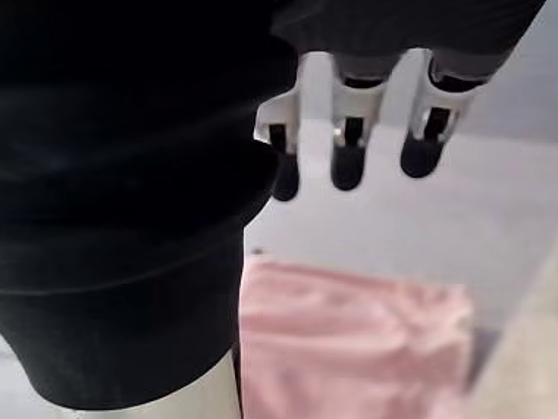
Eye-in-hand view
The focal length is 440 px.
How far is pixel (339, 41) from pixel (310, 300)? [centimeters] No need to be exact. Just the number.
62
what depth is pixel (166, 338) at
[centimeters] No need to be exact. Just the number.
7
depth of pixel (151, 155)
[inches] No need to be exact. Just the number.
2
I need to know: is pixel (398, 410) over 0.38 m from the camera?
Yes.
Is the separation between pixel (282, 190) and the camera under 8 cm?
No.
